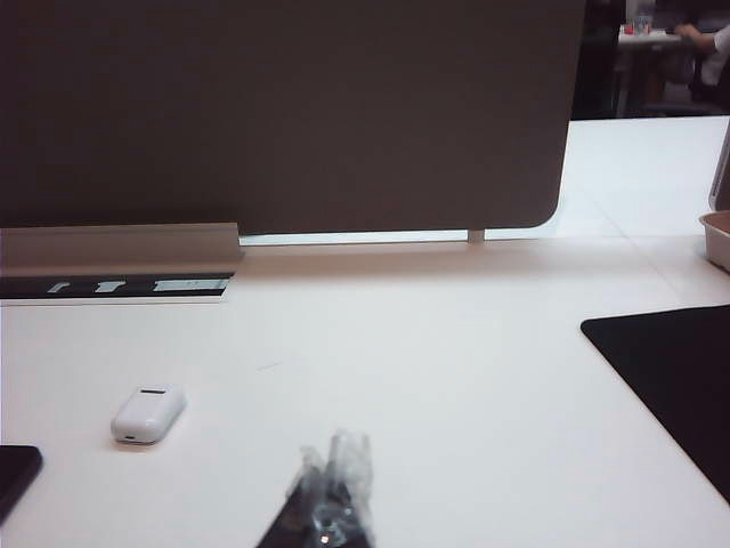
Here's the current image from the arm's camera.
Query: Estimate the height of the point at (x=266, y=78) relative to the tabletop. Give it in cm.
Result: 22.8 cm
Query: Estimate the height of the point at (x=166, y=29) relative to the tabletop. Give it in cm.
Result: 28.4 cm
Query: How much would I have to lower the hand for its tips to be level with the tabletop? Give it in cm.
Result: 22.5 cm
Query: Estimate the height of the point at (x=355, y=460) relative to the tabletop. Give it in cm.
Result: 0.0 cm
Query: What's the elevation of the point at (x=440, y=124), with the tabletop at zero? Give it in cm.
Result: 16.6 cm
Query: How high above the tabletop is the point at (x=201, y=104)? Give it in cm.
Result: 20.1 cm
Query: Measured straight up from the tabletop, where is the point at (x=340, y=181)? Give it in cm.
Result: 9.8 cm
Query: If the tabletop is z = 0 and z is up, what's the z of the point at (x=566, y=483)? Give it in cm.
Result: 0.0 cm
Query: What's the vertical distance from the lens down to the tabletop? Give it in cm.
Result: 30.1 cm
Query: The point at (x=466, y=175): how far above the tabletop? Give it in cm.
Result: 10.0 cm
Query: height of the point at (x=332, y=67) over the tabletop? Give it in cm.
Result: 23.7 cm
